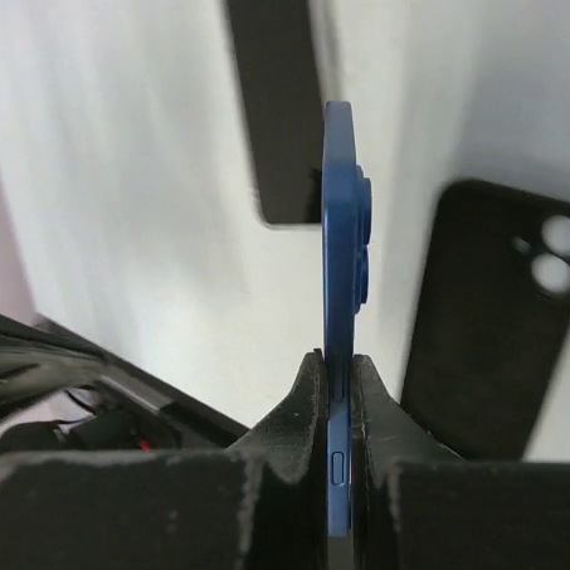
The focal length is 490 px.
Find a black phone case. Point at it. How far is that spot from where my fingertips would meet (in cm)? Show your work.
Where the fingertips would meet: pixel (342, 361), depth ≈ 14.9 cm
Black phone case: pixel (490, 330), depth ≈ 24.2 cm
Forward = object depth − fingertip depth = 24.2 − 14.9 = 9.3 cm
Right of the fingertips ≈ 7.2 cm
Down from the fingertips ≈ -0.5 cm
Straight-line distance = √(forward² + right² + down²) = √(9.3² + 7.2² + (-0.5)²) = 11.8 cm
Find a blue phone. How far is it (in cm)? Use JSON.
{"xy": [345, 188], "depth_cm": 10.8}
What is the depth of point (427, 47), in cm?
22.3
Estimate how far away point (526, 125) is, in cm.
20.6
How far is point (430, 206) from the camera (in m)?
0.247
